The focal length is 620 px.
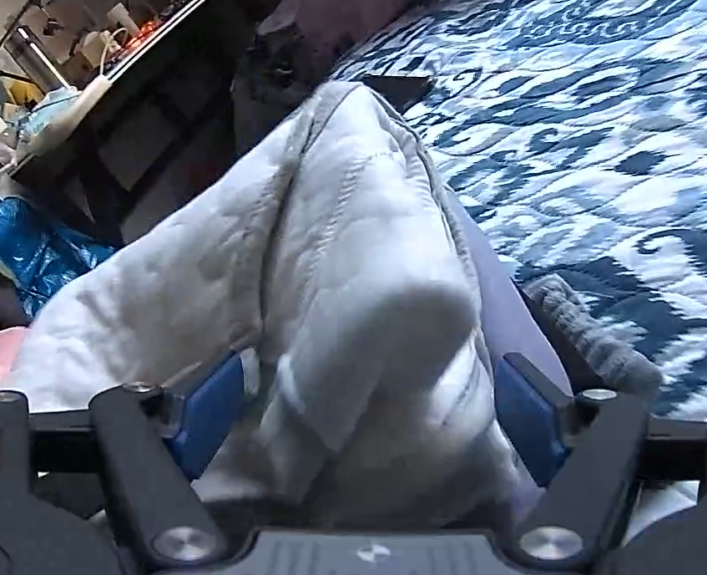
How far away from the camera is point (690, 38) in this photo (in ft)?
1.35

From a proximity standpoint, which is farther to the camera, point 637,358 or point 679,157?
point 679,157

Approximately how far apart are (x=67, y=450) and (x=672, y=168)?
1.175 feet

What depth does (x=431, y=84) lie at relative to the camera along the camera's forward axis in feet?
2.14

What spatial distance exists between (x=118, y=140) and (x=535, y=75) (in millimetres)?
1450

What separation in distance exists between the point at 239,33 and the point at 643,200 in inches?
69.05

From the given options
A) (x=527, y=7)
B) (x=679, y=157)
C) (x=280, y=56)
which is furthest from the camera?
(x=280, y=56)

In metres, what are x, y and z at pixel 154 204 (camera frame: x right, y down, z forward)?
(-0.604, -0.241, 1.800)

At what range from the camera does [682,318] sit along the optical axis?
0.27 m

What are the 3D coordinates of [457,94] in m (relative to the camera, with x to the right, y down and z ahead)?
(0.105, -0.192, 0.596)

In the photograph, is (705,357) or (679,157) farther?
(679,157)

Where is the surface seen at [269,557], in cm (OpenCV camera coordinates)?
(-0.9, 2.8, 6.0)

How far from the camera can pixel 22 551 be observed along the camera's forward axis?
0.05 m

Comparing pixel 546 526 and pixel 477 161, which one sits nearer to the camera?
pixel 546 526

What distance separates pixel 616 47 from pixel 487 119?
13.4 centimetres

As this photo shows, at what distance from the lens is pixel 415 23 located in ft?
2.75

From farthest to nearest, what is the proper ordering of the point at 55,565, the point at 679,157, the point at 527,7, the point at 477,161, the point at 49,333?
the point at 527,7, the point at 477,161, the point at 679,157, the point at 49,333, the point at 55,565

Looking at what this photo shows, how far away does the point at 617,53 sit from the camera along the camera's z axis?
1.532 ft

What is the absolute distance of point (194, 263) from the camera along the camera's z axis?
0.19m

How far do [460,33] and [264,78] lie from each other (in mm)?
855

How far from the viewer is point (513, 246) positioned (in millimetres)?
383

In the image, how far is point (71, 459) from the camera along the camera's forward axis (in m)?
0.08

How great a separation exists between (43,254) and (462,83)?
90.9 centimetres
